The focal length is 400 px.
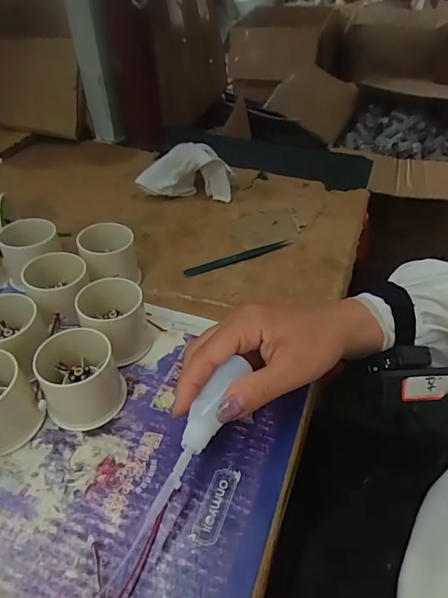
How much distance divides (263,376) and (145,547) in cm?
11.9

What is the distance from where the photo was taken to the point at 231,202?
0.516 metres

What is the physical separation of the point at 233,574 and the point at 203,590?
18mm

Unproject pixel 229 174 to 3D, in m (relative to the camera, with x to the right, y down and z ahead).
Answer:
(0.008, -0.159, 0.520)

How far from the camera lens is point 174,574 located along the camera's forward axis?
0.224m

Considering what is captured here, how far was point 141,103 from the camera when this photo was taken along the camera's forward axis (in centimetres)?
74.2

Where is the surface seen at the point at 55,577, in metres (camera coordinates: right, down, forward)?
(-0.093, 0.153, 0.223)

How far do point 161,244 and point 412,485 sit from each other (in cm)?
32.9

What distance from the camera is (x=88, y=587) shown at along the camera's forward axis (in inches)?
8.66

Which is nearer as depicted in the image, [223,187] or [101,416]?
[101,416]

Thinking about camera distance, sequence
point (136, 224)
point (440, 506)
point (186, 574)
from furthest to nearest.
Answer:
point (136, 224)
point (440, 506)
point (186, 574)

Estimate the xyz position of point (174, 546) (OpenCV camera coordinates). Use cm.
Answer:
(-2.9, 14.3, 23.4)

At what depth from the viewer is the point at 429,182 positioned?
107.6 cm

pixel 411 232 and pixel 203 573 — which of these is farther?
pixel 411 232

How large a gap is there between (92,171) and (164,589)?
19.95 inches

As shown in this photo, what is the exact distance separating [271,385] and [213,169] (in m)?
0.325

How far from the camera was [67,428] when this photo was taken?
0.286 metres

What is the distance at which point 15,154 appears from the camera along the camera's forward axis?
608mm

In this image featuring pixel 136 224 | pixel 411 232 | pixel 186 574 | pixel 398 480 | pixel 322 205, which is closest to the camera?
pixel 186 574

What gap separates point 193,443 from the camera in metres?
0.237

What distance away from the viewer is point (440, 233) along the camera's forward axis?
52.79 inches

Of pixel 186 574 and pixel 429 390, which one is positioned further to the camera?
pixel 429 390

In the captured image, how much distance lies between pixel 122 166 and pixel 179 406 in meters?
0.437
